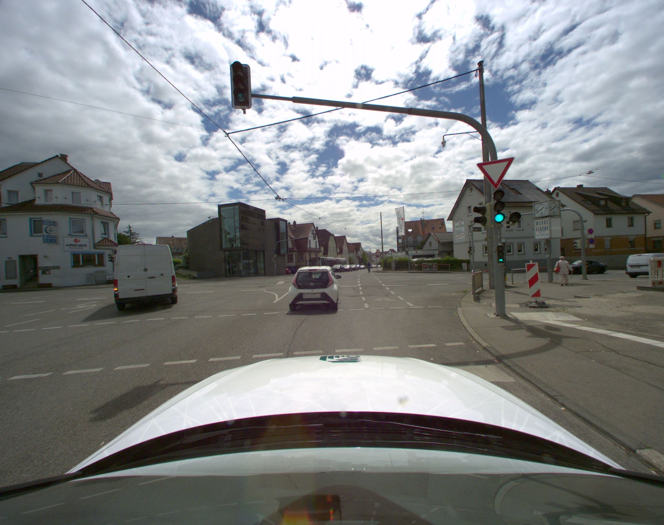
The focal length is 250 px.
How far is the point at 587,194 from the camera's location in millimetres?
35887

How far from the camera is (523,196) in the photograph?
32.7m

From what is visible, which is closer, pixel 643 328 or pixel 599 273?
pixel 643 328

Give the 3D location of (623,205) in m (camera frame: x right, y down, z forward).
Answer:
(40.47, -7.66, 35.09)

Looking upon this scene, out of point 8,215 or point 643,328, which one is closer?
point 643,328

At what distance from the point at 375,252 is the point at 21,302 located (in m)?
38.0

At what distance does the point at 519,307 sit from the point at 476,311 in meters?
1.45

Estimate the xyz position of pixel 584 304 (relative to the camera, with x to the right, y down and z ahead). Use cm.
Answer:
(706, 122, 708)

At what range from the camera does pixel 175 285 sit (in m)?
9.81

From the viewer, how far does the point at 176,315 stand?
811cm

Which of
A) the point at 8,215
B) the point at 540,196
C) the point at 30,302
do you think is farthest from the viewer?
the point at 540,196

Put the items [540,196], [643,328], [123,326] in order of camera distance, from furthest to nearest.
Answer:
[540,196] → [123,326] → [643,328]

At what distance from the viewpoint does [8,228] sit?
2401 centimetres

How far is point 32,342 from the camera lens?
19.1 feet

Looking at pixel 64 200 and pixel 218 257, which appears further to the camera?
pixel 218 257

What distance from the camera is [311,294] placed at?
780 cm

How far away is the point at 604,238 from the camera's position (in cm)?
3388

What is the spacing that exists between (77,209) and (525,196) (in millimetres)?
52097

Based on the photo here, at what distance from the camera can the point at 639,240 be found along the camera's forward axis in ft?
114

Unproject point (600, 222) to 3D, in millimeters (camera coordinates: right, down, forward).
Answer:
(35829, -5209, 33713)

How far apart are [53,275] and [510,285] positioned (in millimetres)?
39383

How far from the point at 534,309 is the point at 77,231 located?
3742 cm

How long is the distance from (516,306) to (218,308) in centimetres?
1015
